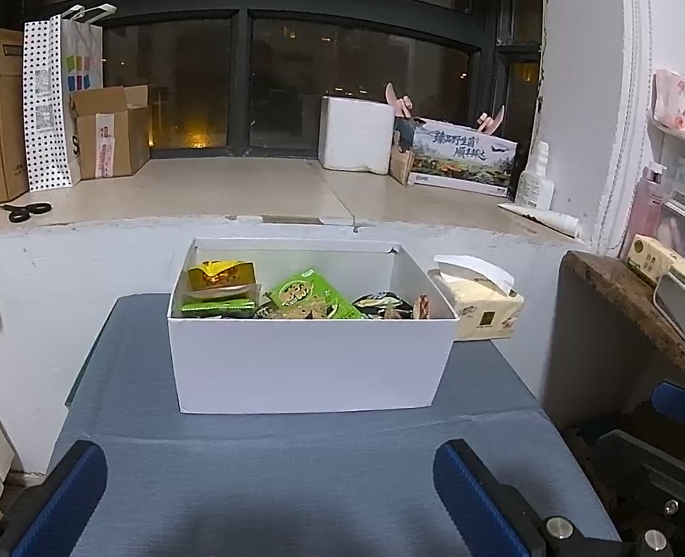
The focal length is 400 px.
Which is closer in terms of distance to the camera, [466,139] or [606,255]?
[606,255]

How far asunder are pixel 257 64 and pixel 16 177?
679mm

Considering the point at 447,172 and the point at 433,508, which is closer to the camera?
the point at 433,508

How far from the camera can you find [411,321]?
0.375m

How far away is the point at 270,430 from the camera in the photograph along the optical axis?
0.380 meters

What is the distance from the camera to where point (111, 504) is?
0.261m

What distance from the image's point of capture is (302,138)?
3.592ft

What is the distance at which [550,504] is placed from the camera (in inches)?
12.97

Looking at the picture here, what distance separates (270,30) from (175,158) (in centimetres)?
44.8

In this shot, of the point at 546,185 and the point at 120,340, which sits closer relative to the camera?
the point at 120,340

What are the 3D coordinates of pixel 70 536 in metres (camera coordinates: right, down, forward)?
(-0.062, 0.060, 0.062)

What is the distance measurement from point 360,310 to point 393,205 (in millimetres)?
300

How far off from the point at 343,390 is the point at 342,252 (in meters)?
0.215

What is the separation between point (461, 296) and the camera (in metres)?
0.546

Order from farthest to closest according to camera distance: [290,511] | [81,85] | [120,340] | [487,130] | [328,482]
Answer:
[487,130] → [81,85] → [120,340] → [328,482] → [290,511]

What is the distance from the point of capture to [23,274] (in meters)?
0.510

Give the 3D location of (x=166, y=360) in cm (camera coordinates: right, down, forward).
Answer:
(-21.5, 9.9, 44.8)

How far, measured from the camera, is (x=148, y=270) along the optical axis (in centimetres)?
57.2

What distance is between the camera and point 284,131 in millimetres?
1073

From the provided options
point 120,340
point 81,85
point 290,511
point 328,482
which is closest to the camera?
point 290,511

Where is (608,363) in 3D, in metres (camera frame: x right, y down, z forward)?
(0.801, 0.214, 0.971)

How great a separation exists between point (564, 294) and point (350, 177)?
55.4cm

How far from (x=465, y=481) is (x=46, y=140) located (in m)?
0.921
